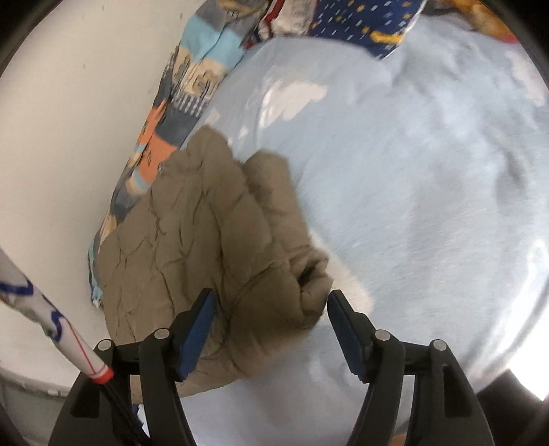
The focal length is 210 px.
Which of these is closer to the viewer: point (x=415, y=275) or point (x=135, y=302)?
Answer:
Point (x=415, y=275), I think.
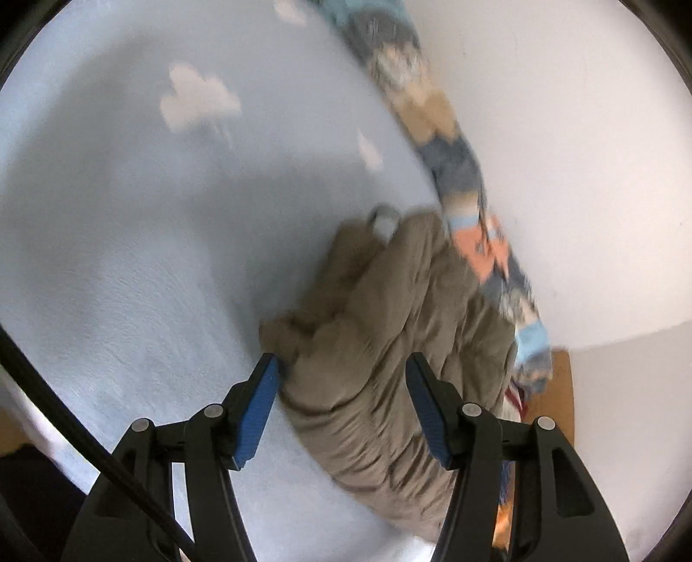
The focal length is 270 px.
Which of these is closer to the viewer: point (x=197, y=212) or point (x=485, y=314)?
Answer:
Point (x=197, y=212), I think.
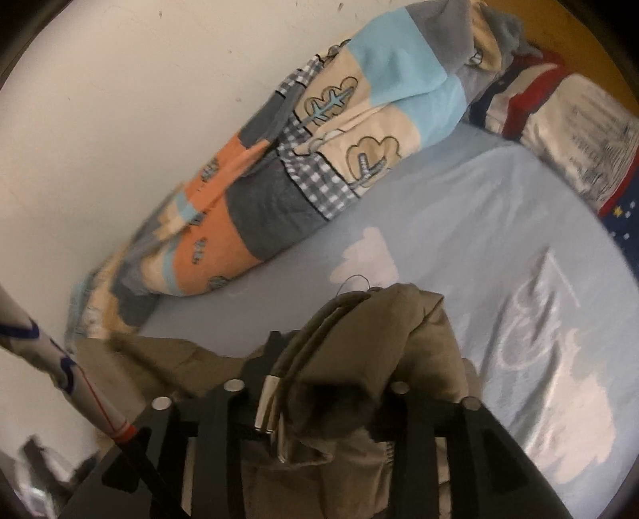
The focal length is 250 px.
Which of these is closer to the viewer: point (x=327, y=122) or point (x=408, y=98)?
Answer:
Point (x=408, y=98), I think.
